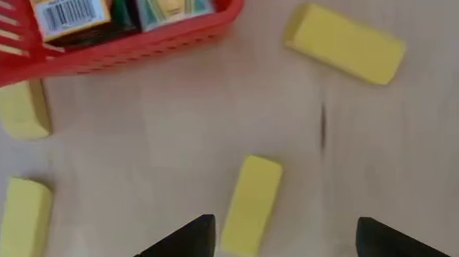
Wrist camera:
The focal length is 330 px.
Considering only the image's vertical axis, the way the yellow block located at (252, 206) lies from the red tray located at (101, 35) is down.
In this picture, the yellow block located at (252, 206) is positioned, with respect to the red tray located at (101, 35), to the right.
